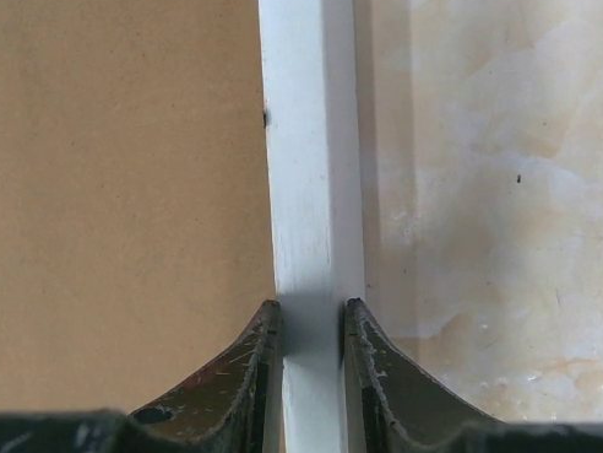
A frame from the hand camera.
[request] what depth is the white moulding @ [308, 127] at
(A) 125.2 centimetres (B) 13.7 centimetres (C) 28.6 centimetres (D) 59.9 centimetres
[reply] B
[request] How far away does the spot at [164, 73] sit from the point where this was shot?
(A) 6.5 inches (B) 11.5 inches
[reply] A
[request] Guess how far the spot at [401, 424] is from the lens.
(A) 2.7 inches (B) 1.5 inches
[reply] A
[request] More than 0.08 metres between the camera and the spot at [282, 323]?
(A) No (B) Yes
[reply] B
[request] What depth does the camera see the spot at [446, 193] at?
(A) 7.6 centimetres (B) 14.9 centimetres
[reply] B
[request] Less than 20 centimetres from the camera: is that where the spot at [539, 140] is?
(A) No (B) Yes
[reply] B
